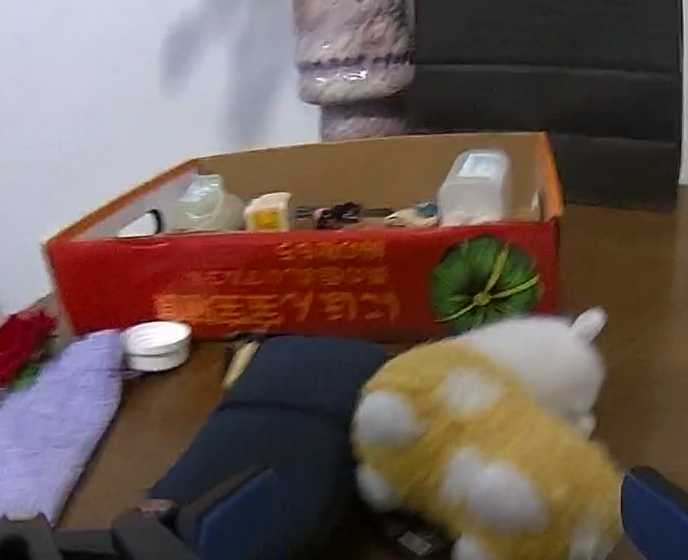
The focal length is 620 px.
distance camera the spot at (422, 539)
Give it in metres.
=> It's roughly 0.199 m from the lens.
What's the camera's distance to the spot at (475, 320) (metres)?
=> Approximately 0.316 m.
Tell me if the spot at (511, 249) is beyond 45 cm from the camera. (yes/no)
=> no
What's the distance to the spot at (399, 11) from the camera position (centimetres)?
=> About 59.5 cm.
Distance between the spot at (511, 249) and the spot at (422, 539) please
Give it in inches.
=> Straight line: 6.0 in.
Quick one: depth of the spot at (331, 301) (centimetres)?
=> Roughly 33.4 cm.
